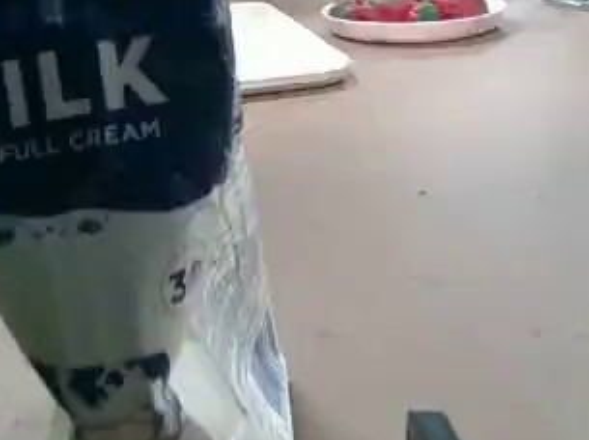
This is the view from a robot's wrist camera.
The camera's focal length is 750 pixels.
What's the camera depth reading for the point at (x=95, y=168)? Answer: 11.1 cm
As seen in the photo, which lies farther from the camera: the point at (x=497, y=184) or the point at (x=418, y=99)? Answer: The point at (x=418, y=99)
farther from camera: the point at (x=470, y=143) or the point at (x=464, y=18)? Answer: The point at (x=464, y=18)
Check whether the point at (x=230, y=282) lies at a greater depth than the point at (x=134, y=303). (yes/no) Answer: Yes
Between the point at (x=95, y=168) and the point at (x=230, y=282), what's the distance? Answer: 6.7 cm
